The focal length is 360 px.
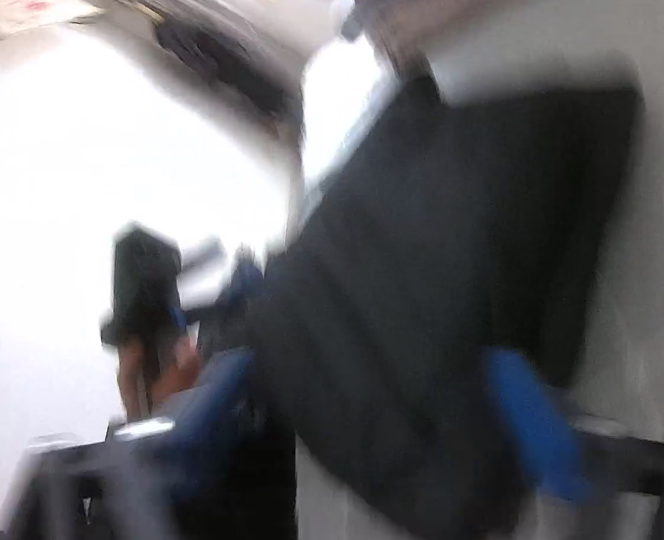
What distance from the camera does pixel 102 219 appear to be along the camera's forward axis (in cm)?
115.7

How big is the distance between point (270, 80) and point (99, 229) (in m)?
1.764

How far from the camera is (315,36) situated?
2.165 meters

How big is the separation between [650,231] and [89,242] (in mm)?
1408

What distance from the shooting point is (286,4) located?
1.987 metres

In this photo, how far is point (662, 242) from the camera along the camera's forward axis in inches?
7.14

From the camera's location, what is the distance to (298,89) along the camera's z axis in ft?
7.910

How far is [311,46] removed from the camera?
2223 millimetres

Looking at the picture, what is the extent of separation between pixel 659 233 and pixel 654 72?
19.9 centimetres

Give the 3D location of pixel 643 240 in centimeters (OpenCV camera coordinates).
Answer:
(22.9, -2.1, 19.6)

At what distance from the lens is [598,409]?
177 millimetres

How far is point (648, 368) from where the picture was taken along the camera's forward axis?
0.159m

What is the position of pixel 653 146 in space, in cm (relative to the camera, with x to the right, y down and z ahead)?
(27.3, -10.6, 20.7)

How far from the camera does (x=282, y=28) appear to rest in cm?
210.2

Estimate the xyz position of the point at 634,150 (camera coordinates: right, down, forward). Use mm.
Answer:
(257, -103, 220)
